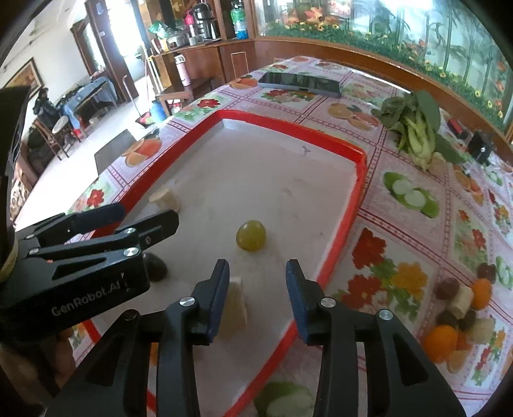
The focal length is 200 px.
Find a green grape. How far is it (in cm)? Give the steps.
Location: (251, 234)
Edge pixels: (251, 220), (251, 252)
Size in pixels = 252 − 220 = 32 px
Real size ≈ 2.5 cm
Depth = focal length × real size / size in pixels = 200 × 2.5 / 32 = 15.6 cm
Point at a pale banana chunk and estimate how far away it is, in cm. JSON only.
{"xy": [165, 199], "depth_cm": 17.5}
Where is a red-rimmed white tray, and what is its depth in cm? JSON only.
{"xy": [358, 150], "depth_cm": 17.6}
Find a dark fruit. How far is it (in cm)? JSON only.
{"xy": [155, 268], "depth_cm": 14.3}
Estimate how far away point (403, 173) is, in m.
0.192
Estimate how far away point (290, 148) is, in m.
0.223
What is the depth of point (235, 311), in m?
0.113
